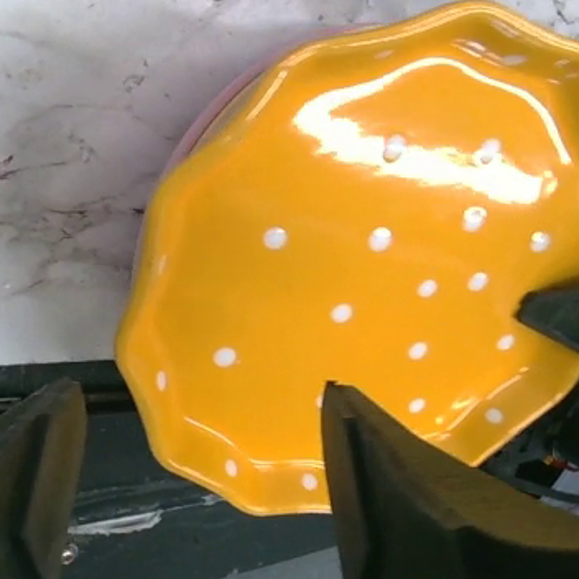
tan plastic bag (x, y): Not in this picture
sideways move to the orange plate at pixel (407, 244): Right by 2.7 inches
